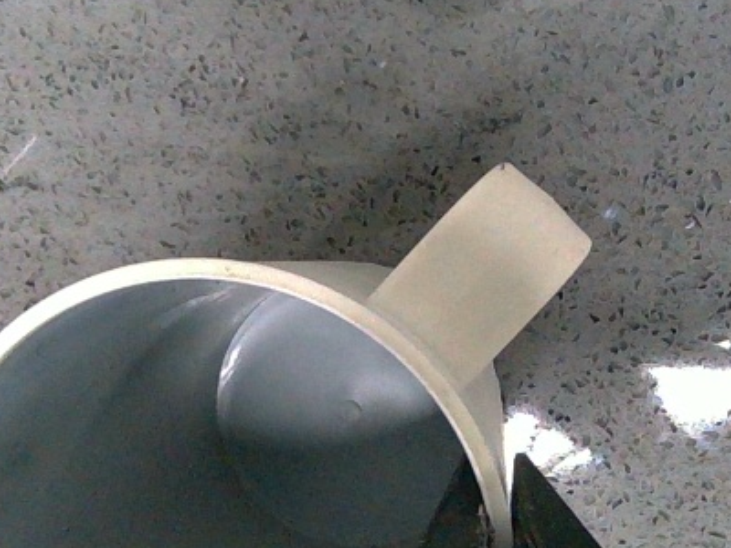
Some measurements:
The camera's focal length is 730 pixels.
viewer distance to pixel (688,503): 172 mm
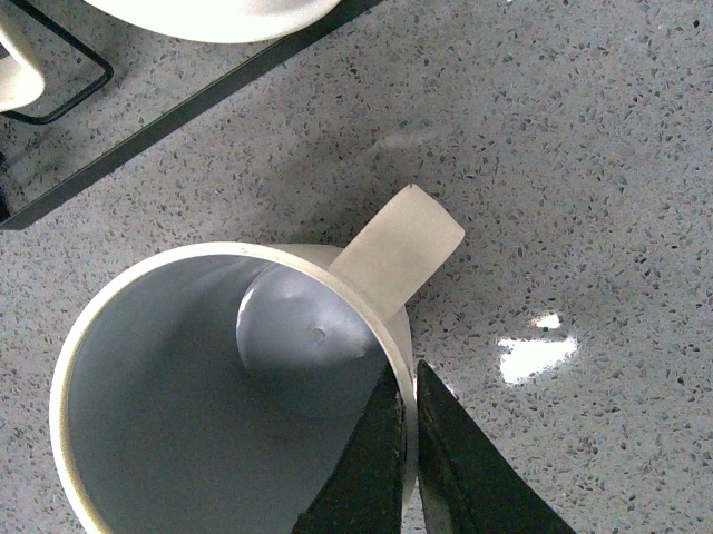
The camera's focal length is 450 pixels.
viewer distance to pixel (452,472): 67 mm
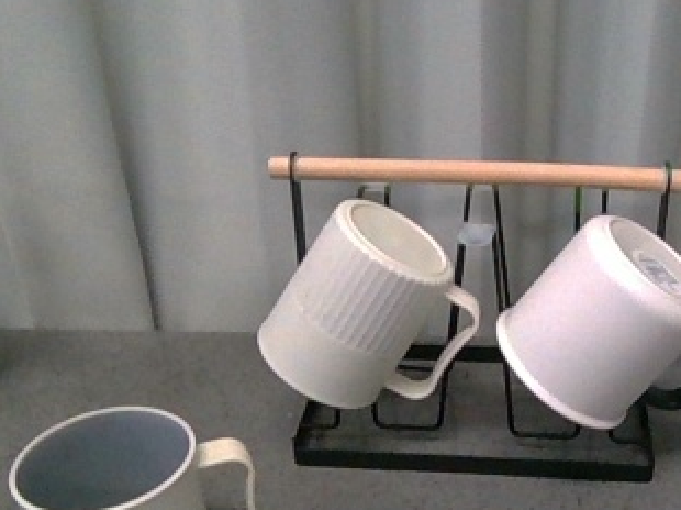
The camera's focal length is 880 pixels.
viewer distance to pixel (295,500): 522 mm
